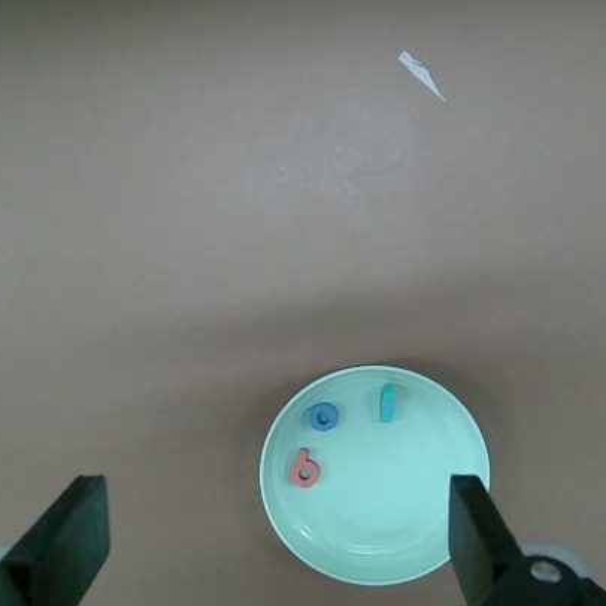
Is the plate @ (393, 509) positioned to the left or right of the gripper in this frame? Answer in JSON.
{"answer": "right"}
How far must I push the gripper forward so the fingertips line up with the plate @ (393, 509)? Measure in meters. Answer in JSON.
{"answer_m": 0.339}
